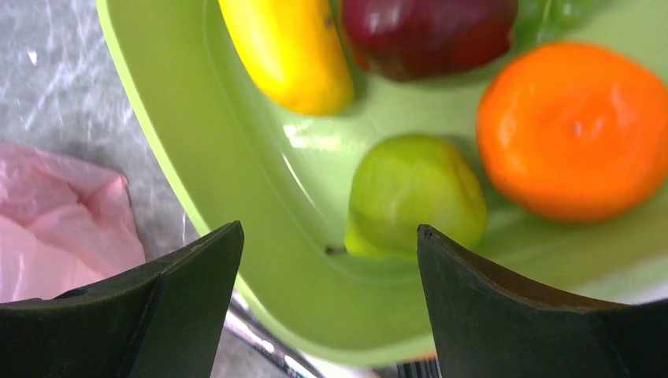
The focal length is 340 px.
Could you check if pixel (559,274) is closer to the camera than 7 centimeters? No.
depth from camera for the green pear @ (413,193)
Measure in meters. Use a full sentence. The z-distance from the camera to the green pear @ (413,193) is 0.162 meters.
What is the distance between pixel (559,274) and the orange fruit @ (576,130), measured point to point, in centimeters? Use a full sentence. From pixel (559,274) to the orange fruit @ (576,130) it is 6.2 centimeters.
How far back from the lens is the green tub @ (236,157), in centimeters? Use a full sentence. The green tub @ (236,157) appears at a camera distance of 22.1 centimeters.
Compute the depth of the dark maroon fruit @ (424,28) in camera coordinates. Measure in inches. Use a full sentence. Looking through the camera, the dark maroon fruit @ (424,28) is about 5.9 inches away.
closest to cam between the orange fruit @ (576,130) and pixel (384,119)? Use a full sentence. Of the orange fruit @ (576,130) and pixel (384,119), the lower depth value goes to the orange fruit @ (576,130).
